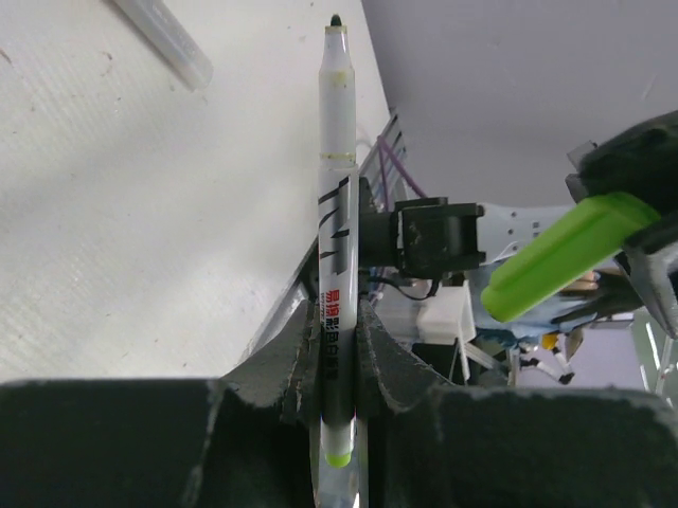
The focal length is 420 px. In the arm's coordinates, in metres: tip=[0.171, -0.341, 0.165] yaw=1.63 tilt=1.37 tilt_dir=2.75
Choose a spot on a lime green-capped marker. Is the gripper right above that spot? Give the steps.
Lime green-capped marker: pixel (591, 232)
Where the gripper would land: (85, 315)
Gap right in the picture ≈ -0.036 m (as if seen from straight overhead; perspective puts the point's pixel right of the landing spot)
Gap up in the picture ≈ 0.011 m
Picture right, in the arm's axes = (cos(yaw), sin(yaw)) = (cos(1.63), sin(1.63)) = (-0.059, 0.998)
Picture up, in the arm's axes = (-sin(yaw), cos(yaw)) = (-0.998, -0.059)
Move = gap right · picture right + gap up · picture up = -0.036 · (-0.059, 0.998) + 0.011 · (-0.998, -0.059) = (-0.009, -0.037) m
Goal = tip + move = (0.171, -0.341) + (-0.009, -0.037) = (0.162, -0.378) m
Distance to move = √((-0.009)² + (-0.037)²) = 0.038 m
Lined up (within 0.02 m)? 0.038 ≥ 0.02, so no
